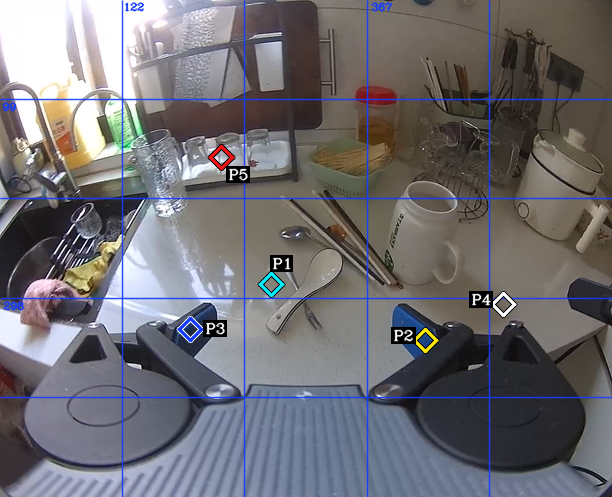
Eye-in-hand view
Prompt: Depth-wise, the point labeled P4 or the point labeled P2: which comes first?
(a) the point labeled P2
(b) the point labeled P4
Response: a

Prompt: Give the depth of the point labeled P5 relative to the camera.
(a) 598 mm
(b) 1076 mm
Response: a

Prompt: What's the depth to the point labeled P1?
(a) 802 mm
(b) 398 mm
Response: b

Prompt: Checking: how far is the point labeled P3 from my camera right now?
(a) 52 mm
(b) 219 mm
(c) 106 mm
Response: c

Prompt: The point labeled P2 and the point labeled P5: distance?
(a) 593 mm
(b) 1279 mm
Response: a

